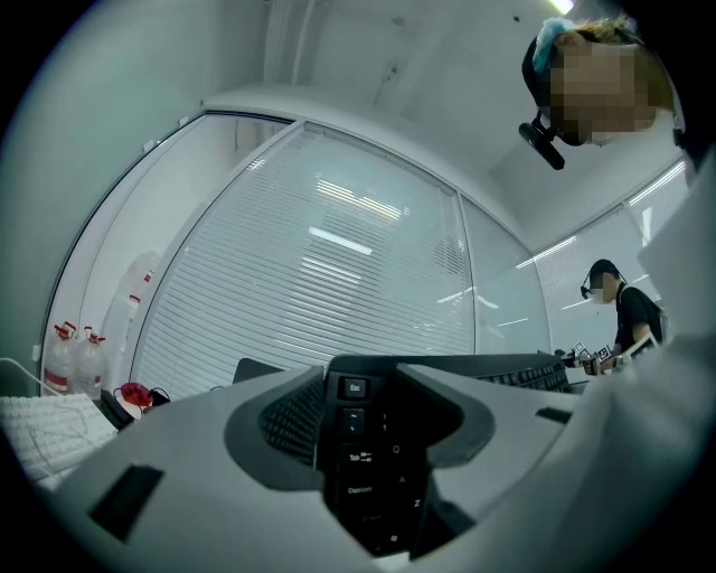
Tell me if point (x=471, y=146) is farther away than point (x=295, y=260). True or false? true
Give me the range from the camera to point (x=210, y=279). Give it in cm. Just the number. 42.0
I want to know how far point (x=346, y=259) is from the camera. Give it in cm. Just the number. 59.5
